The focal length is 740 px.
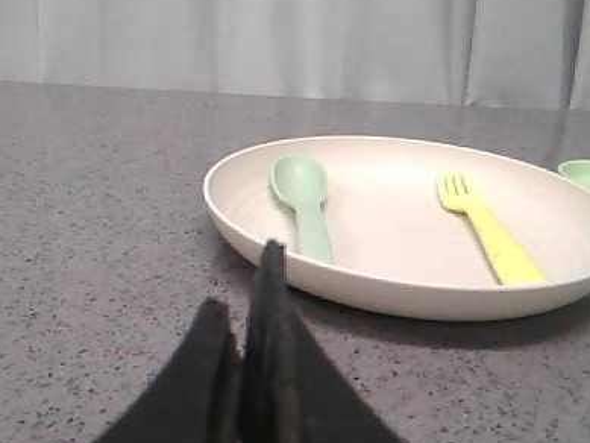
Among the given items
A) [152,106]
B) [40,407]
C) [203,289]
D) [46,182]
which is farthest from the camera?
[152,106]

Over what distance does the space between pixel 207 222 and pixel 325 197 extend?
0.251 feet

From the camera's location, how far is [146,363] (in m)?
0.30

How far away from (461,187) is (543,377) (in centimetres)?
19.3

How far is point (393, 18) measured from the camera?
2.449ft

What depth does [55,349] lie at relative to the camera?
0.30m

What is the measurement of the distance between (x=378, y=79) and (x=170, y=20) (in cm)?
22.1

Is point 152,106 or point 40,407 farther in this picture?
point 152,106

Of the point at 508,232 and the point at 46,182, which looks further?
the point at 46,182

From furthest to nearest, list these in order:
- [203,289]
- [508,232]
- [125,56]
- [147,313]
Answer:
1. [125,56]
2. [508,232]
3. [203,289]
4. [147,313]

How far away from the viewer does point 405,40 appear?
0.76 metres

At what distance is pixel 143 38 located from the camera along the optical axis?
73.5cm

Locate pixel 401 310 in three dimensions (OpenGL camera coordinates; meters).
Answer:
(0.045, -0.038, -0.322)

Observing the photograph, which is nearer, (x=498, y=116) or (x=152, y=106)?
(x=152, y=106)

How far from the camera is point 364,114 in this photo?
71.7cm

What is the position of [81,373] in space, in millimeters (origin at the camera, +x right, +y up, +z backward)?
(-83, -59, -288)

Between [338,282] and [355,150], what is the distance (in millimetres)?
201

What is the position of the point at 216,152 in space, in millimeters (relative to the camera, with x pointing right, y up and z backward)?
(-61, 53, -569)

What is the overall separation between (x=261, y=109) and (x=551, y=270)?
1.233 feet

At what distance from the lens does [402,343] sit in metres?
0.33

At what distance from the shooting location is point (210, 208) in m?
0.37

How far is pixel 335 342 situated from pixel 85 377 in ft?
0.35

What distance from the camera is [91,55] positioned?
2.422ft
